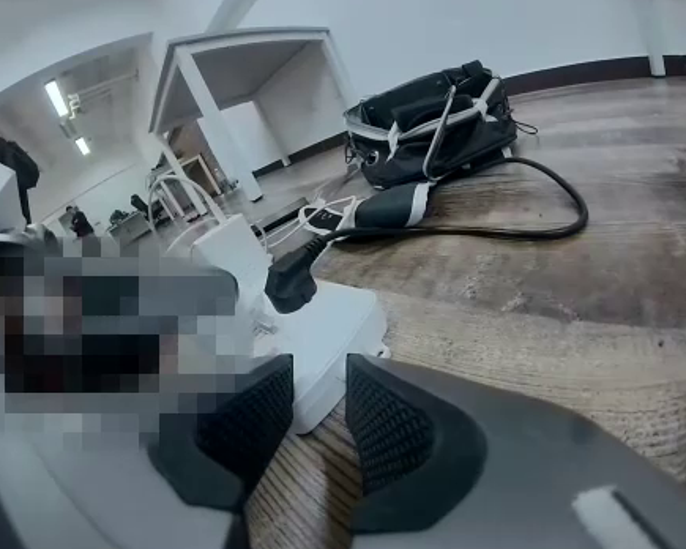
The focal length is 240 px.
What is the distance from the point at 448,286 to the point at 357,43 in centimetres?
158.9

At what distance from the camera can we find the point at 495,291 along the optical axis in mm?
144

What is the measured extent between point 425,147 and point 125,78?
5335 mm

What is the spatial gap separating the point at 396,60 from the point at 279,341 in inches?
59.58

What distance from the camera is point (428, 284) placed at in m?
0.175

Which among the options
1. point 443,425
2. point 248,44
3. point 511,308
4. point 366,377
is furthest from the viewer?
point 248,44

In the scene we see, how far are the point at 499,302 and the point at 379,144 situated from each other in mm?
302

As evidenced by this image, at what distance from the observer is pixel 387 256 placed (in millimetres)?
228

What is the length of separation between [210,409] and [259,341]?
8.7cm

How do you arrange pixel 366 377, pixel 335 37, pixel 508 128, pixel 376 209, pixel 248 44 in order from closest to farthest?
pixel 366 377 < pixel 376 209 < pixel 508 128 < pixel 248 44 < pixel 335 37

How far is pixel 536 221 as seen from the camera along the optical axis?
0.569 ft

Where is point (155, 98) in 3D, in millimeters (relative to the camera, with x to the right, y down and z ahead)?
(-1005, -921, 845)

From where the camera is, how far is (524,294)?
132mm

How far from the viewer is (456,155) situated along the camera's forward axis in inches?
11.08

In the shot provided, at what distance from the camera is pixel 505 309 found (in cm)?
13.1

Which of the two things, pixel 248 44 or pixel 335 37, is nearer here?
pixel 248 44

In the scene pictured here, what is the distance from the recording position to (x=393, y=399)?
82mm

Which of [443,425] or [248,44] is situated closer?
[443,425]

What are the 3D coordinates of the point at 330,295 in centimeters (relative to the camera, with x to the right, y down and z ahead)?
(-0.8, 1.4, 16.1)

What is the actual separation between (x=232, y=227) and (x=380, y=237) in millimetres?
156

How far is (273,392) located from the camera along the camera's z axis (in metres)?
0.096

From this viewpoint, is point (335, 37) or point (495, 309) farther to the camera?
point (335, 37)

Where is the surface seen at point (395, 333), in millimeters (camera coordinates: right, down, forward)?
(34, 38, 154)
